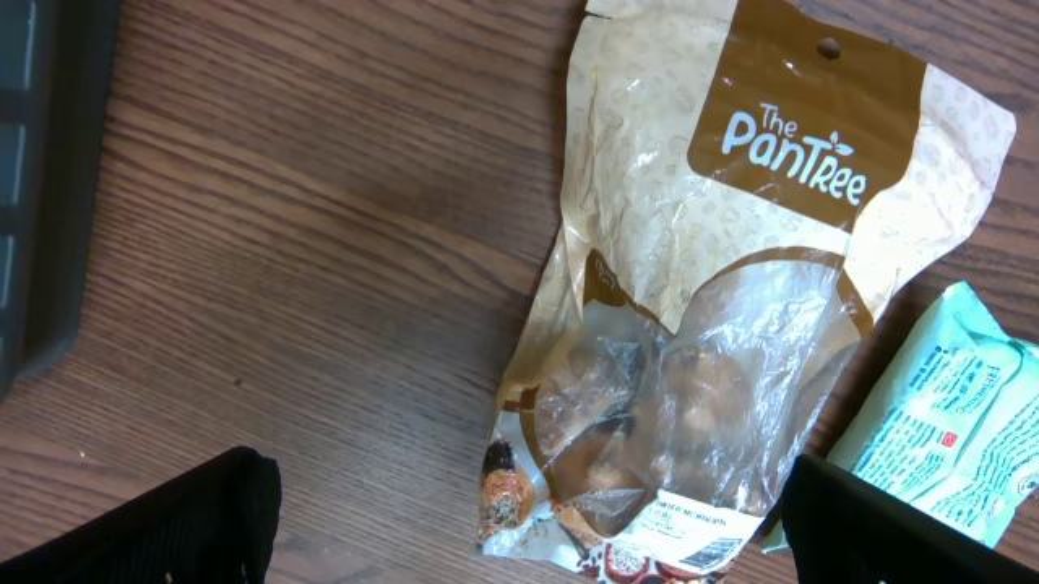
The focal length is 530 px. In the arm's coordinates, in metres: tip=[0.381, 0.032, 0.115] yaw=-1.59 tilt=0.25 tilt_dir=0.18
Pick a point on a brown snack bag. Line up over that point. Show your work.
Brown snack bag: at (784, 154)
Spot straight below the gripper: (533, 320)
Offset right in the image ≈ 0.076 m
Offset up in the image ≈ 0.061 m
Image right, in the arm's axes = (cos(yaw), sin(yaw)) = (cos(-1.59), sin(-1.59)) = (-0.019, -1.000)
Image up, in the arm's axes = (-sin(yaw), cos(yaw)) = (1.000, -0.019)
Move = offset right × image right + offset up × image up = 0.076 × (-0.019, -1.000) + 0.061 × (1.000, -0.019) = (0.060, -0.077) m
New position = tip + move = (0.381, 0.032) + (0.060, -0.077) = (0.441, -0.045) m
Length of the move = √(0.060² + (-0.077)²) = 0.098 m
Already lined up (within 0.02 m)? 0.098 ≥ 0.02, so no
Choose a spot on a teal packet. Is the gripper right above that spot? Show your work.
Teal packet: at (939, 440)
Spot straight below the gripper: (533, 320)
Offset right in the image ≈ 0.147 m
Offset up in the image ≈ -0.037 m
Image right, in the arm's axes = (cos(yaw), sin(yaw)) = (cos(-1.59), sin(-1.59)) = (-0.019, -1.000)
Image up, in the arm's axes = (-sin(yaw), cos(yaw)) = (1.000, -0.019)
Move = offset right × image right + offset up × image up = 0.147 × (-0.019, -1.000) + (-0.037) × (1.000, -0.019) = (-0.040, -0.146) m
New position = tip + move = (0.381, 0.032) + (-0.040, -0.146) = (0.341, -0.114) m
Length of the move = √((-0.040)² + (-0.146)²) = 0.151 m
Lined up (within 0.02 m)? 0.151 ≥ 0.02, so no
